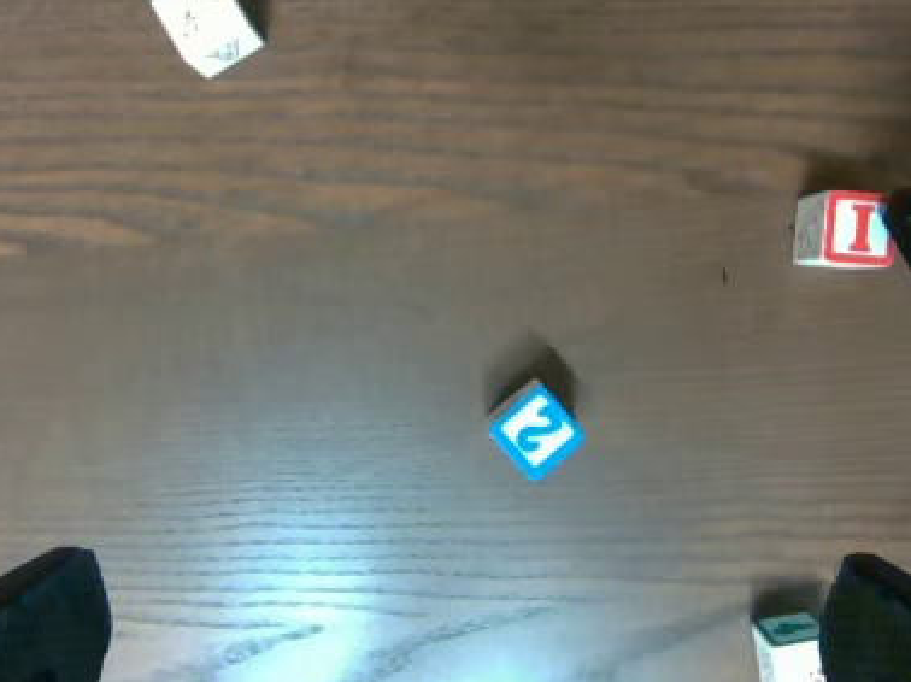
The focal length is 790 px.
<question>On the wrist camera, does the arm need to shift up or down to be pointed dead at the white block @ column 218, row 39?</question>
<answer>up</answer>
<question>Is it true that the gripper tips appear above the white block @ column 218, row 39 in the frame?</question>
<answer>no</answer>
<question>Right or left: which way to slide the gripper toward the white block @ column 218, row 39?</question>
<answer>left</answer>
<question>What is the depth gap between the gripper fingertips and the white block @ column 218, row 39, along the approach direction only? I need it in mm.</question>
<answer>269 mm</answer>
